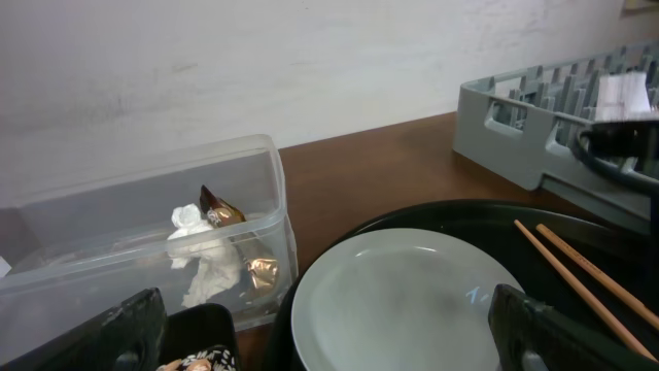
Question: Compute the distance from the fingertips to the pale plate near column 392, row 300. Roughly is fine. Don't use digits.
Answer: Two hundred twenty millimetres.

